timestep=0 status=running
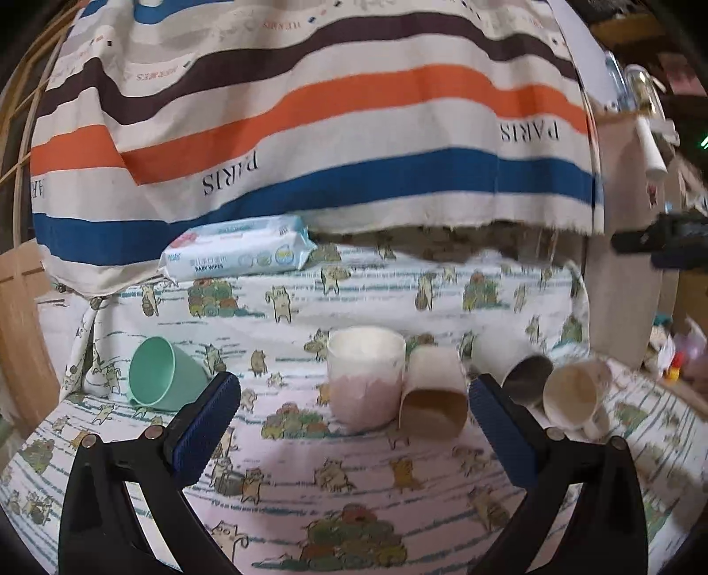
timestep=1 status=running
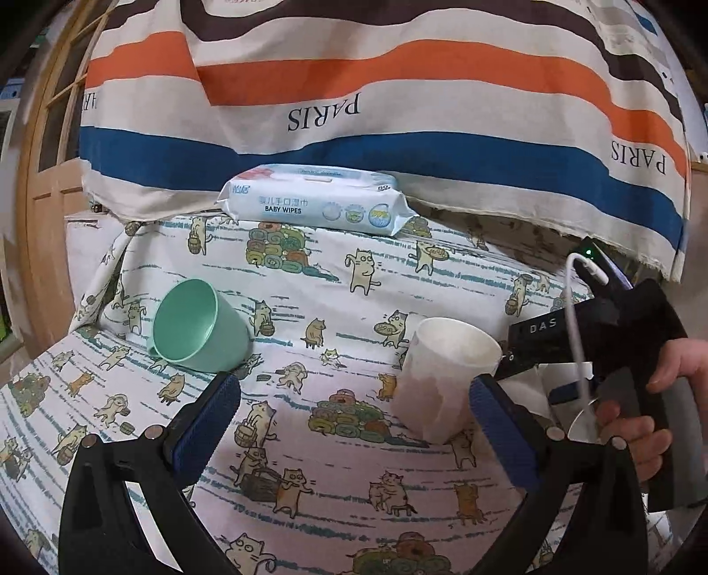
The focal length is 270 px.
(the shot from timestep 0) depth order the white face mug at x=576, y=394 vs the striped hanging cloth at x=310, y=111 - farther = striped hanging cloth
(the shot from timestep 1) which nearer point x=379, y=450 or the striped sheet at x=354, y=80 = point x=379, y=450
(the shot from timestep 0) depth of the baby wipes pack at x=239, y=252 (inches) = 12
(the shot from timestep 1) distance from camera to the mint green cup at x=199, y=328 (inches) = 11
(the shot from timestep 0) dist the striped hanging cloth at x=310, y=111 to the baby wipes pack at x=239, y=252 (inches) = 9
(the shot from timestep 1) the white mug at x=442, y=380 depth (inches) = 8
